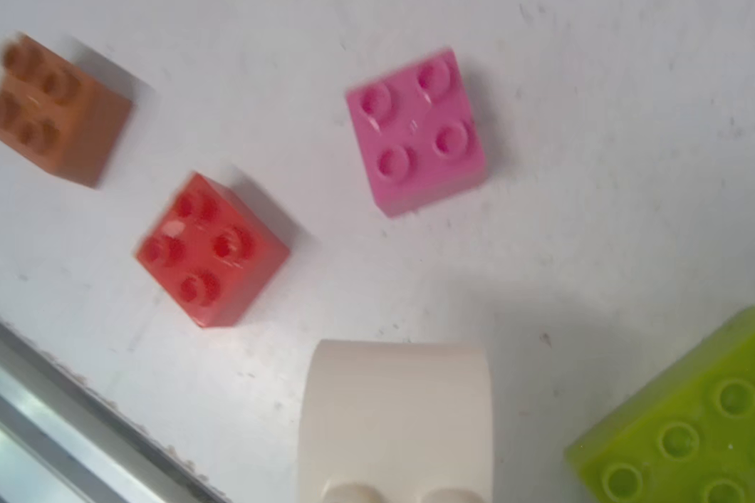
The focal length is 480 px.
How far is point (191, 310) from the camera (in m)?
0.140
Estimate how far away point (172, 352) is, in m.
0.160
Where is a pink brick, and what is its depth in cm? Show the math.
Location: (412, 111)
Edges: (361, 151), (471, 116)
Apparent size = √((471 − 361)² + (151 − 116)²) = 115 px
Physical size ≈ 2.9 cm
Depth = focal length × physical size / apparent size = 480 × 2.9 / 115 = 12.1 cm
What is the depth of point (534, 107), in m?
0.137
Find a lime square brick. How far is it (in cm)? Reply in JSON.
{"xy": [754, 405], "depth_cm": 10.7}
